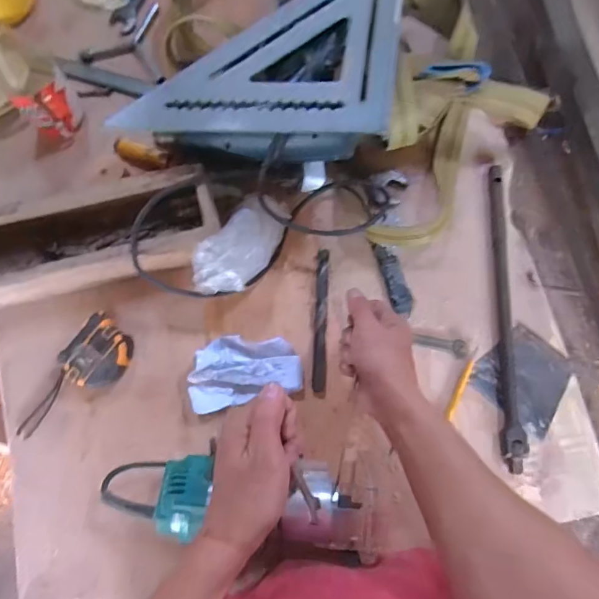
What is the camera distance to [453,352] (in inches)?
22.33

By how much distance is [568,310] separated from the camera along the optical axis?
1392 mm

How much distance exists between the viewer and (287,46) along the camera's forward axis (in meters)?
0.535

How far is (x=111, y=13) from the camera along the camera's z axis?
0.685m

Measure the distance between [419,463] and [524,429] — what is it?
0.748ft

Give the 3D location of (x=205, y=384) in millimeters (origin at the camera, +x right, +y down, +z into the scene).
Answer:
(-110, 100, 551)

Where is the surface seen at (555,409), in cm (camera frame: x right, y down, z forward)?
(30.0, 13.0, 55.6)

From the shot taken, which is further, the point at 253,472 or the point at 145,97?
the point at 145,97

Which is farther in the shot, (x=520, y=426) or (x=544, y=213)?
(x=544, y=213)

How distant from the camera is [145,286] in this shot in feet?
1.927

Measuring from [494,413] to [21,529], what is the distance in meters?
0.555

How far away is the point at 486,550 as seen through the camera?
12.85 inches

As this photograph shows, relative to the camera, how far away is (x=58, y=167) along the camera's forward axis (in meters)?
0.642

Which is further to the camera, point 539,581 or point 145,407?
point 145,407

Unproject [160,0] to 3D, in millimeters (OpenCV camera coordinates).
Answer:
(-197, -420, 682)

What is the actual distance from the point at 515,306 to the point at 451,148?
21.8cm

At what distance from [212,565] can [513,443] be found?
0.365 m

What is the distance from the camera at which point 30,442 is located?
0.544 m

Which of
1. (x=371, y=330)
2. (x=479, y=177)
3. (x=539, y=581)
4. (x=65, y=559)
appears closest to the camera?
(x=539, y=581)

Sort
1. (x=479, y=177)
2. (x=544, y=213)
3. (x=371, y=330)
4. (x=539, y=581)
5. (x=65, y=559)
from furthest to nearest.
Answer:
1. (x=544, y=213)
2. (x=479, y=177)
3. (x=65, y=559)
4. (x=371, y=330)
5. (x=539, y=581)

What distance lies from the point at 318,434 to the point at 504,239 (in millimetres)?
327

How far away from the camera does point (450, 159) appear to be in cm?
62.1

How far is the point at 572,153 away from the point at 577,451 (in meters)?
1.077
